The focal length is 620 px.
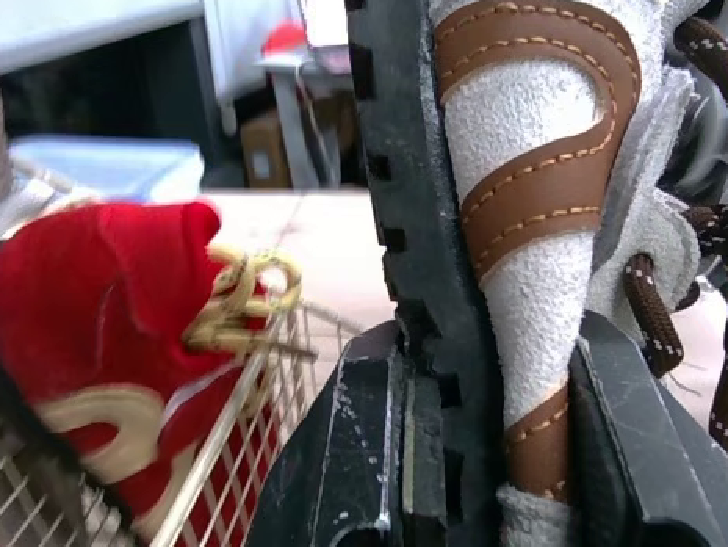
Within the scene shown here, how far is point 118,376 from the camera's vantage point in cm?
17.2

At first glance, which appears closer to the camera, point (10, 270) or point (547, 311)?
point (547, 311)

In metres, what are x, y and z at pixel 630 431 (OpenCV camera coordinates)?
(0.027, 0.016, 0.060)

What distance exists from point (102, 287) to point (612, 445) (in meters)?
0.139

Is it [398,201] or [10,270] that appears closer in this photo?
[398,201]

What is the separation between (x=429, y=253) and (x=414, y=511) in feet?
0.101

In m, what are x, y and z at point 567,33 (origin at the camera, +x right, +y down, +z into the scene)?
(0.025, -0.029, 0.074)

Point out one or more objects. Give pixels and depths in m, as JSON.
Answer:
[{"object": "shoe", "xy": [542, 152], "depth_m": 0.071}]

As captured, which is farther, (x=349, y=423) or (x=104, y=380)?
(x=104, y=380)

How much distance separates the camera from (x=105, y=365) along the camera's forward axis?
0.557 ft

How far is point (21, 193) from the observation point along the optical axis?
0.205 meters

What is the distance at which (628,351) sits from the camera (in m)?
0.073

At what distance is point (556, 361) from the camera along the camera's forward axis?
2.67 inches

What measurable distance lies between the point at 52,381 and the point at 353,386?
12.8cm

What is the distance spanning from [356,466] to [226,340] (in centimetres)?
13.5

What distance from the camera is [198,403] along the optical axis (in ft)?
0.605

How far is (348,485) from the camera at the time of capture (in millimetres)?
60

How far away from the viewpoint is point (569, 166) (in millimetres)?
71
